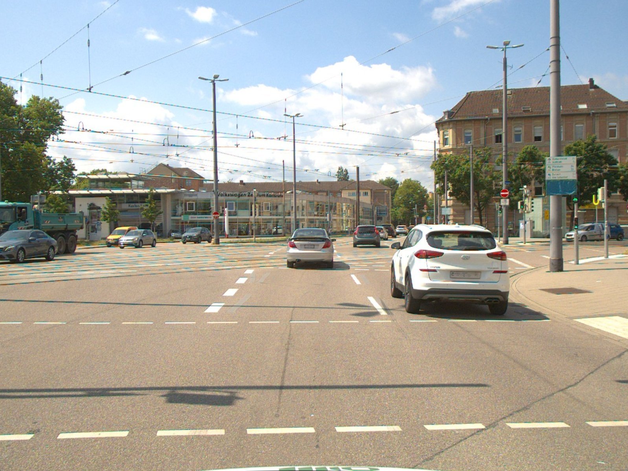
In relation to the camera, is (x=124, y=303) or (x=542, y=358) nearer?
(x=542, y=358)

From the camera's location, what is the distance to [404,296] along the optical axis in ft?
47.3

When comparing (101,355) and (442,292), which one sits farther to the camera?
(442,292)

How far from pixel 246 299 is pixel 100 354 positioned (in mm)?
6370

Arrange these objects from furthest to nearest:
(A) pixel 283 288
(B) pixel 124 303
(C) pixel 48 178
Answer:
1. (C) pixel 48 178
2. (A) pixel 283 288
3. (B) pixel 124 303

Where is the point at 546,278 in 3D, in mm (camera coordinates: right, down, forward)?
(6894, 1210, 19033)

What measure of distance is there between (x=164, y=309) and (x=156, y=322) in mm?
1694

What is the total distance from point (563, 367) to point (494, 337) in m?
2.08

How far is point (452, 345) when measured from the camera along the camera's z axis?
8.59 m

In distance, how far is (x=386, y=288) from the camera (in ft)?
54.7

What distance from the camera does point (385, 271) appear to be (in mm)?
21884

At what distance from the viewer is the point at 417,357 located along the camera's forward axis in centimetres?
772

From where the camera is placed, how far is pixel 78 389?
599 cm

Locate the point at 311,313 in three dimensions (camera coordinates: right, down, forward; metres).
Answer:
(-0.05, 1.38, 11.85)

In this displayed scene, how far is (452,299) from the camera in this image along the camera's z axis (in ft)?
36.6

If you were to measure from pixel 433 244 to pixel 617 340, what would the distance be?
327 centimetres

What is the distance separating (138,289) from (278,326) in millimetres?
6699

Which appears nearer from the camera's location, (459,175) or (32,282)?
(32,282)

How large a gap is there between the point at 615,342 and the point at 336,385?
4859 mm

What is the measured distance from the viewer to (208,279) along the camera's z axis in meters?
18.3

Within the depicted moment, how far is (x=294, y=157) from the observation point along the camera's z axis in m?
76.3

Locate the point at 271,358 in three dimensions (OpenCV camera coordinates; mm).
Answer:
(-513, 1395, 7558)

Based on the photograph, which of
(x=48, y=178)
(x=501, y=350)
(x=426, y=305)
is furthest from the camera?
(x=48, y=178)
